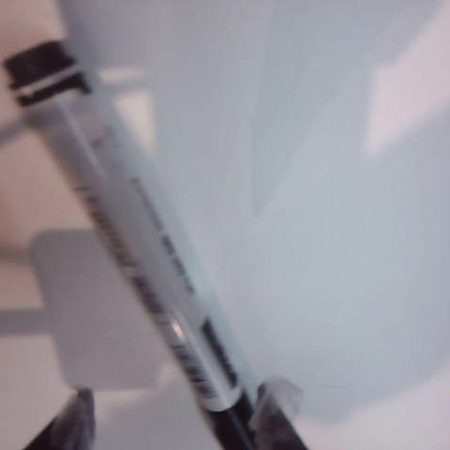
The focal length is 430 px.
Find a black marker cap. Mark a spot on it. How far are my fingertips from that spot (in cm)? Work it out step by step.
Where the fingertips would meet: pixel (176, 389), depth ≈ 9.6 cm
Black marker cap: pixel (30, 66), depth ≈ 9.7 cm
Ahead = object depth - fingertip depth = 9.7 - 9.6 = 0.1 cm
Right of the fingertips ≈ -3.3 cm
Down from the fingertips ≈ -7.3 cm
Distance = √(ahead² + right² + down²) = √(0.1² + (-3.3)² + (-7.3)²) = 8.0 cm
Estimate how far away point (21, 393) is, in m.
0.151
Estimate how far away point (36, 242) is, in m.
0.122
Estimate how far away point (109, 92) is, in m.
0.103
